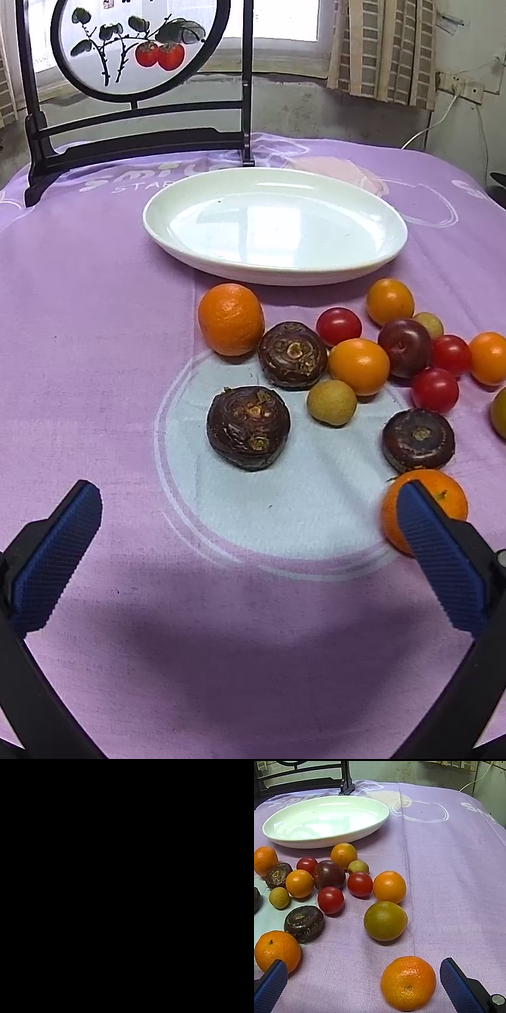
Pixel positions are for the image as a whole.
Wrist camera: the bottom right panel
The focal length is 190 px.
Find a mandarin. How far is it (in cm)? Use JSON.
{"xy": [408, 982], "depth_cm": 12.6}
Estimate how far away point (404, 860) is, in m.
0.273
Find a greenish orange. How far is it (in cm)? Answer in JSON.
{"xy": [385, 921], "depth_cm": 16.6}
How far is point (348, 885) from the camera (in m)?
0.219
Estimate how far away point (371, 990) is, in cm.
15.1
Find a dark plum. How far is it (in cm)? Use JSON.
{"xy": [329, 875], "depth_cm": 20.9}
